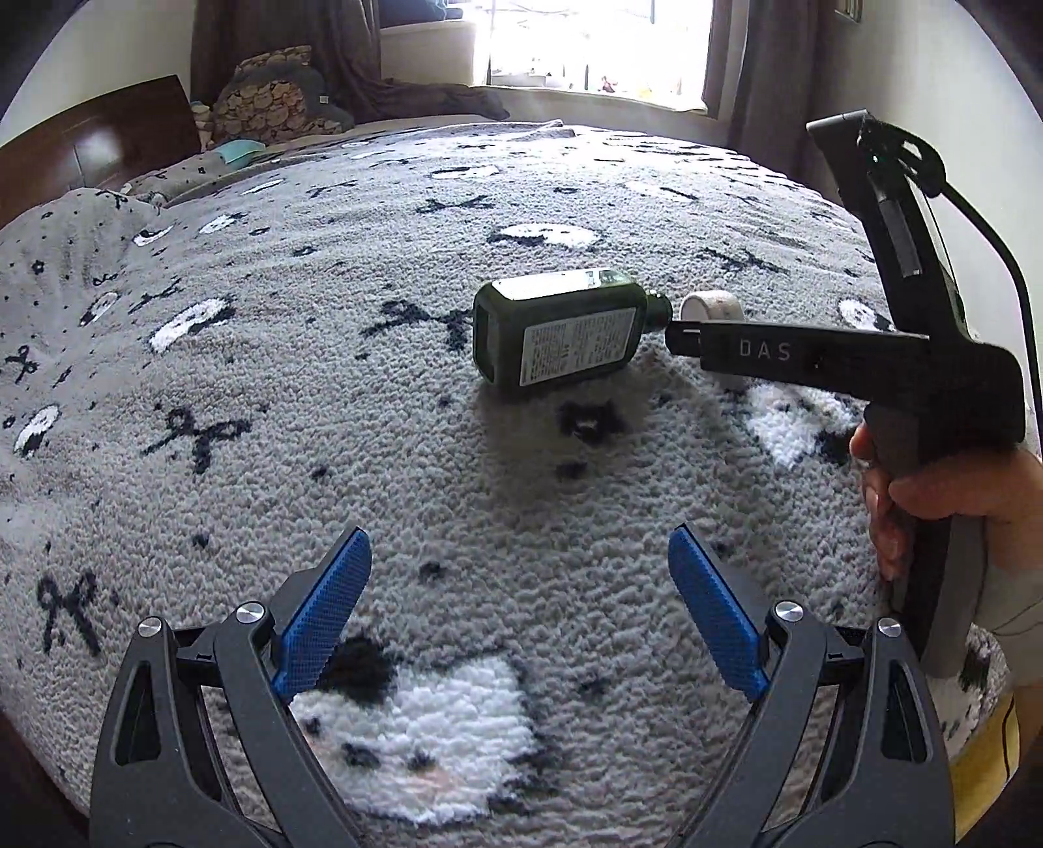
the dark green bottle seen at (545,331) how wide
(Unit: centimetres) Just the number.
5.0
I need the actual distance from the dark green bottle seen at (545,331) to the grey fleece blanket seen at (240,369), not the on-screen one. (Unit: centimetres) Just the number.
18.2
Of the dark green bottle seen at (545,331) and the grey fleece blanket seen at (240,369), which lies nearer to the camera?
dark green bottle
